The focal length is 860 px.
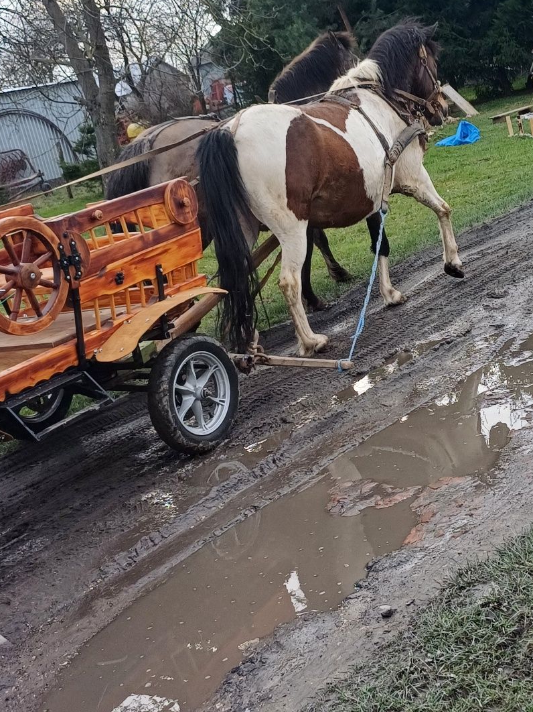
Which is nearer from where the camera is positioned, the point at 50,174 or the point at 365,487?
the point at 365,487

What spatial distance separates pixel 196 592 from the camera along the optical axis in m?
3.67

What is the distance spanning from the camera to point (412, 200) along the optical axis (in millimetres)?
12617

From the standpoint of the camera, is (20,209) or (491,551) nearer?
(491,551)

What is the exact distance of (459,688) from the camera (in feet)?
8.61

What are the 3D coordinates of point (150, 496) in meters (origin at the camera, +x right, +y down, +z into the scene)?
(-0.61, 0.73, 4.69)

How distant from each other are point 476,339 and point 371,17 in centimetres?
1792

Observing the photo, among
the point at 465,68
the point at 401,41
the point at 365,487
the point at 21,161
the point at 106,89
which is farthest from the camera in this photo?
the point at 21,161

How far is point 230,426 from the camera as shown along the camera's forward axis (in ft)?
17.2

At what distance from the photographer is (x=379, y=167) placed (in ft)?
22.3

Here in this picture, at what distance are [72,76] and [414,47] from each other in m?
9.03

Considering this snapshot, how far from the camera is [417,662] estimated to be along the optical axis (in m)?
2.79

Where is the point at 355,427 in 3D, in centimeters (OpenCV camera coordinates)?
(50, 39, 491)

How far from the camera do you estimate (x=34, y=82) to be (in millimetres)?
12423

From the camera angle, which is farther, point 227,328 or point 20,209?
point 227,328

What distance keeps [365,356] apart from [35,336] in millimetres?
2320

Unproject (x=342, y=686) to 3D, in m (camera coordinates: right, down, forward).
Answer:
(0.24, 1.03, 2.82)

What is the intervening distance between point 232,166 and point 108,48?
21.0ft

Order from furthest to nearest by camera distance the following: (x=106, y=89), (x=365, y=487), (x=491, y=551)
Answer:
1. (x=106, y=89)
2. (x=365, y=487)
3. (x=491, y=551)

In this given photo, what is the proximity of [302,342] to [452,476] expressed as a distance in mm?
2506

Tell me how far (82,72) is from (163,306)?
6.55 metres

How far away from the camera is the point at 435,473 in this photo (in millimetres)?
4118

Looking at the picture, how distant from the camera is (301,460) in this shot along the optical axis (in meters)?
4.66
